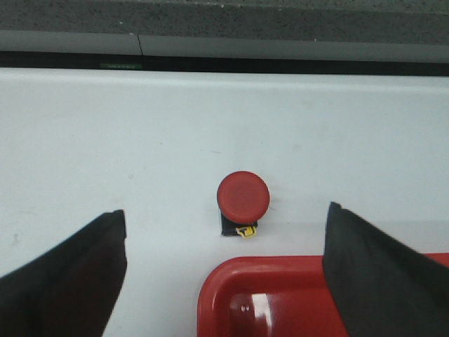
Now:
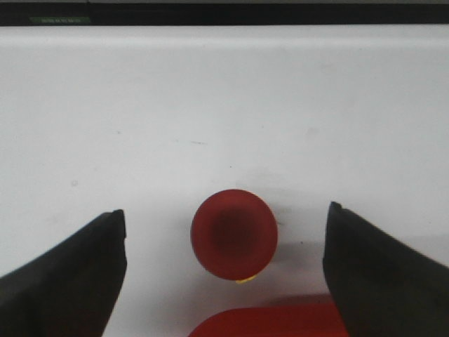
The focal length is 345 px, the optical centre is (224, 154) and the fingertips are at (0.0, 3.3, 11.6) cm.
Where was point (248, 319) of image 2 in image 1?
[249, 262]
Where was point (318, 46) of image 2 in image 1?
[301, 89]
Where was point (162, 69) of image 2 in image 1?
[192, 101]
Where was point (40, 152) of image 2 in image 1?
[107, 155]
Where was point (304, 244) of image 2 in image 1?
[290, 224]
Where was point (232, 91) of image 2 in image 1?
[240, 118]
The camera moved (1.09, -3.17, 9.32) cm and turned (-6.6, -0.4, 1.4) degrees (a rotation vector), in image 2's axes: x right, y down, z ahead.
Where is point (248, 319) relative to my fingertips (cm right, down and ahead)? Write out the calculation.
Match in image 1: (249, 262)
Lens distortion: small
Corrected for the turn = (249, 262) rotated by (6.6, 0.4, -1.4) degrees = (253, 219)
Parallax in y = 219 - 319 = -100 px
Pixels from centre = 219 - 154 = 65 px
Depth = (focal length * move down - pixels from centre * move ahead) / parallax = (345 * (-3.17) - 65 * 9.32) / (-100) = (-1093.65 - 605.8) / (-100) = -1699.45 / (-100) = 17.0 cm
Right of the camera = (x - centre x) * depth / focal length = (248 - 224) * 17.0 / 345 = 1.2 cm
Down from the camera = (y - centre y) * depth / focal length = (319 - 154) * 17.0 / 345 = 8.1 cm
From the fingertips = (right, down, depth) - fingertips = (1.2, 8.1, 17.0) - (0.0, 3.3, 11.6) = (1.2, 4.8, 5.4) cm
Is that point where the fingertips would close? no
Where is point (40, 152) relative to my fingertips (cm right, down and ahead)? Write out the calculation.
Match in image 1: (107, 155)
Lens distortion: small
Corrected for the turn = (107, 155) rotated by (6.6, 0.4, -1.4) degrees = (109, 118)
Parallax in x = 109 - 40 = 69 px
Pixels from centre = 109 - 224 = -115 px
Depth = (focal length * move right - pixels from centre * move ahead) / parallax = (345 * 1.09 - (-115) * 9.32) / 69 = (376.05 - (-1071.8)) / 69 = 1447.85 / 69 = 21.0 cm
Right of the camera = (x - centre x) * depth / focal length = (40 - 224) * 21.0 / 345 = -11.2 cm
Down from the camera = (y - centre y) * depth / focal length = (152 - 154) * 21.0 / 345 = -0.1 cm
From the fingertips = (right, down, depth) - fingertips = (-11.2, -0.1, 21.0) - (0.0, 3.3, 11.6) = (-11.2, -3.4, 9.4) cm
Is that point where the fingertips would close? no
